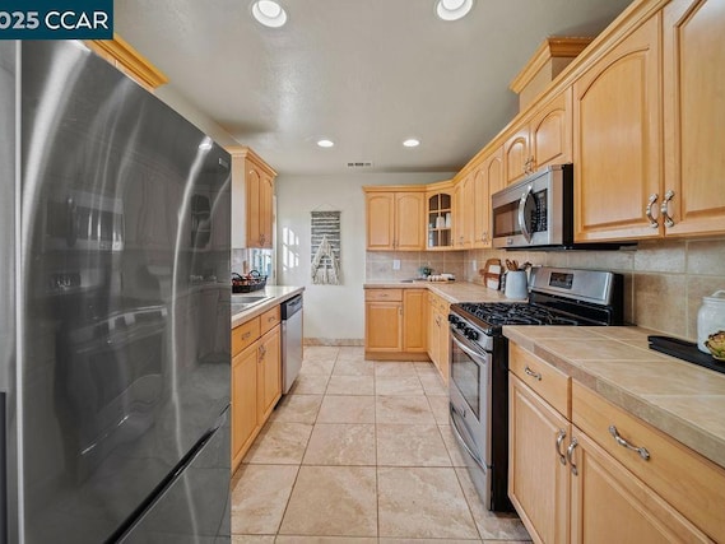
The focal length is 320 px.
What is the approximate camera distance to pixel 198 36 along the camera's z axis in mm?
1737

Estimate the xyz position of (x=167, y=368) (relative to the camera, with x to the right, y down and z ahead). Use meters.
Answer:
(-0.49, 0.24, 0.82)

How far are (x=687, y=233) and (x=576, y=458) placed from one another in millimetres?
784

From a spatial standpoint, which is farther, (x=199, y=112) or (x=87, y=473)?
(x=199, y=112)

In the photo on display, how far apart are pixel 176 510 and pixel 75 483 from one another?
0.37 m

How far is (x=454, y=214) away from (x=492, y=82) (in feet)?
5.79

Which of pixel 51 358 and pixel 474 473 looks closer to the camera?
pixel 51 358

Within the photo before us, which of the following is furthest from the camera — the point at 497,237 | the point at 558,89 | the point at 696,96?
the point at 497,237

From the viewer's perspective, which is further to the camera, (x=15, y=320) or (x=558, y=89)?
(x=558, y=89)

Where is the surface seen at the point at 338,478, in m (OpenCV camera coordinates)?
(-0.14, 1.17, 1.84)

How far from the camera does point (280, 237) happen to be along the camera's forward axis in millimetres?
4646

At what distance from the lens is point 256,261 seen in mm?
3903

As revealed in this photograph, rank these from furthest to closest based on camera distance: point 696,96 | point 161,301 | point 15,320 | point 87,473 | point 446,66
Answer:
point 446,66 → point 696,96 → point 161,301 → point 87,473 → point 15,320

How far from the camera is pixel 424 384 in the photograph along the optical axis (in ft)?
10.6

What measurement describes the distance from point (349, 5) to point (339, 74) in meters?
0.58

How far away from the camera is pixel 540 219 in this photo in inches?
68.7

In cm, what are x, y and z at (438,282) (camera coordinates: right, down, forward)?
(97, 13, 413)

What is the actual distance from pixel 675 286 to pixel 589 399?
2.48ft

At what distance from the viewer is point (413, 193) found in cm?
427

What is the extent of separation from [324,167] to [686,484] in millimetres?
4151

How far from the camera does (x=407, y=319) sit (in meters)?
3.92

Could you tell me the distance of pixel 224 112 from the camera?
264 centimetres

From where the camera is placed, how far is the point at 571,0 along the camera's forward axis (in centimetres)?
151
